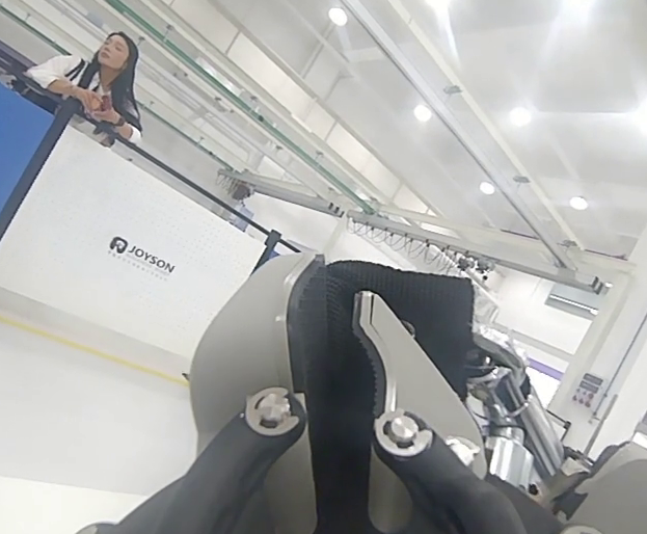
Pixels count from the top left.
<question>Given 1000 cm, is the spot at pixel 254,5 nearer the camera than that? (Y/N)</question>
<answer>Y.</answer>
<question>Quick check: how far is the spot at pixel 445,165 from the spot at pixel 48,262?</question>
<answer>Roughly 596 cm.</answer>
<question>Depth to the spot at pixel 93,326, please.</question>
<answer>Roughly 321 cm.</answer>
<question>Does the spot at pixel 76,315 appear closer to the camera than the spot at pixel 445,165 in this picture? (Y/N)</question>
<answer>Y.</answer>
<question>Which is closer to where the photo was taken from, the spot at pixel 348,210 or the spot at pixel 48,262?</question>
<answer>The spot at pixel 48,262.</answer>
